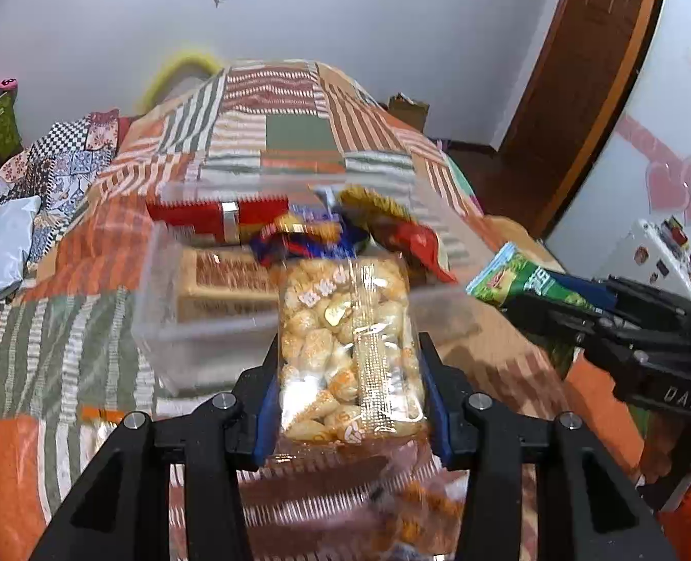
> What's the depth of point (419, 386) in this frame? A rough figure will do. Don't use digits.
Ninety-two millimetres.
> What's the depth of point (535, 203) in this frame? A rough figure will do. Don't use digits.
One thousand eight hundred twenty-seven millimetres.
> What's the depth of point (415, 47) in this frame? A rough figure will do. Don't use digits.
One thousand three hundred sixty millimetres.
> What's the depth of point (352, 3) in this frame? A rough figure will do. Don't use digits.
One thousand sixty-nine millimetres.
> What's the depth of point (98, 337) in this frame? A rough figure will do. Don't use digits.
One hundred ninety-four millimetres.
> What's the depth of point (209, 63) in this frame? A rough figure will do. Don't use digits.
One thousand eighty-three millimetres.
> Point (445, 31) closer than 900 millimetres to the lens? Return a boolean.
False
